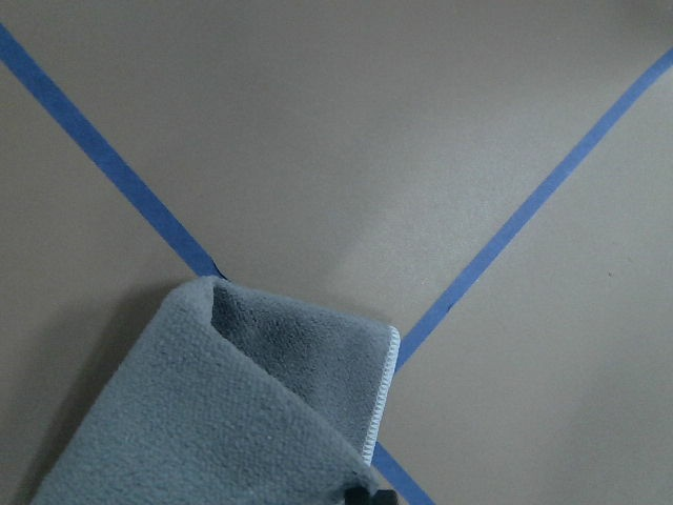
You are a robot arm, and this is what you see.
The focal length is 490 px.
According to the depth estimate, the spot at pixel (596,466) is 30.6 cm from the camera.
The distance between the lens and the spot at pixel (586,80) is 31.6 cm.
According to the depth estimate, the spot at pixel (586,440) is 30.4 cm from the camera.
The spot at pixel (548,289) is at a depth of 29.8 cm.
